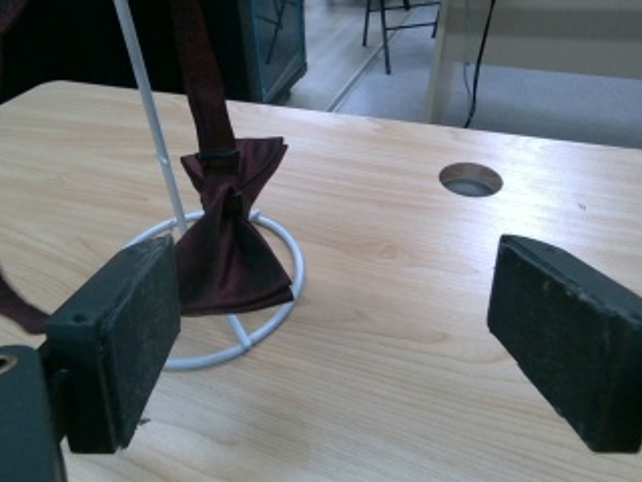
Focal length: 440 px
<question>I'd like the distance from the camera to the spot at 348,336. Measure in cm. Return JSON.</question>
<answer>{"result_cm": 25.1}</answer>
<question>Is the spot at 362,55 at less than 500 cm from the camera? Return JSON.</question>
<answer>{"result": true}</answer>
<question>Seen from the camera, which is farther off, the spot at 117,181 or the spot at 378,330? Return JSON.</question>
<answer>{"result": "spot at 117,181"}</answer>
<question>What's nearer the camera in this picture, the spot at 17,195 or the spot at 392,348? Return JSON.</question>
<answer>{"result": "spot at 392,348"}</answer>
